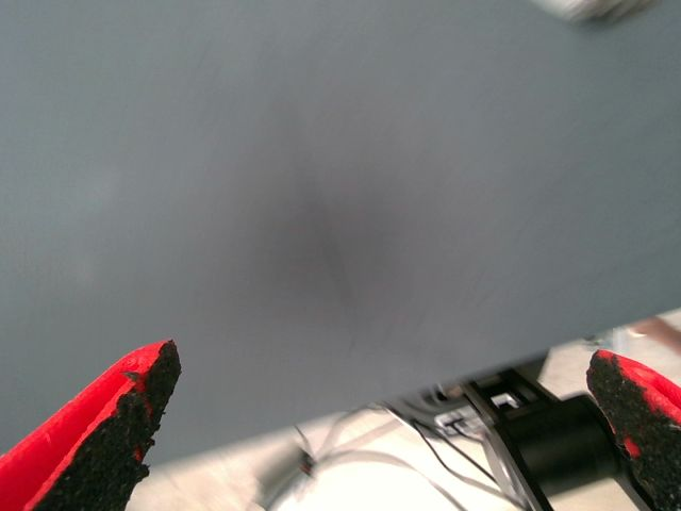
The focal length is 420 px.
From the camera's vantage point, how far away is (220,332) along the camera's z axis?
0.324 metres

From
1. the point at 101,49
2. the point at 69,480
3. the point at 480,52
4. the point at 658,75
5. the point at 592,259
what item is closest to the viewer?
the point at 69,480

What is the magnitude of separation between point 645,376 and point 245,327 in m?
0.282

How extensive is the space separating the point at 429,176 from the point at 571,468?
20.56 inches

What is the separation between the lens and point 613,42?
28.9 cm

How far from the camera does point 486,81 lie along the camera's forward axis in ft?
0.940

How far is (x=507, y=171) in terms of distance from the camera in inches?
12.25

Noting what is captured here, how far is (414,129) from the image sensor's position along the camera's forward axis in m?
0.291

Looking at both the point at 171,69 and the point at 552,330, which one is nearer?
the point at 171,69

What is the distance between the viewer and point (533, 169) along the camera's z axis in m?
0.314

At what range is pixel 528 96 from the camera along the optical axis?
0.965ft

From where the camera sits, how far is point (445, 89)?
0.935ft

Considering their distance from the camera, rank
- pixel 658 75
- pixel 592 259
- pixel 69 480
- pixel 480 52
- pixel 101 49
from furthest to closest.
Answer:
1. pixel 592 259
2. pixel 658 75
3. pixel 480 52
4. pixel 101 49
5. pixel 69 480

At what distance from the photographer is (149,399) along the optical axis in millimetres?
82

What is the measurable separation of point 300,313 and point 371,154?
133 millimetres

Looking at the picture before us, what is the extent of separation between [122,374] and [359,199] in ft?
0.782

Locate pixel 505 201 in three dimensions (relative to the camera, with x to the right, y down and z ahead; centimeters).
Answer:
(12.2, -4.5, 31.9)

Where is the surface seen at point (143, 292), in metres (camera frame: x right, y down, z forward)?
(-0.150, 0.023, 0.304)

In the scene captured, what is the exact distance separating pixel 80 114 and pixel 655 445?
316 mm

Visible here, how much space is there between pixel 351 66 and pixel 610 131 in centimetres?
20.2

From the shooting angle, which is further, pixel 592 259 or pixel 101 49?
pixel 592 259

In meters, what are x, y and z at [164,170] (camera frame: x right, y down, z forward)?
(-0.123, -0.060, 0.277)
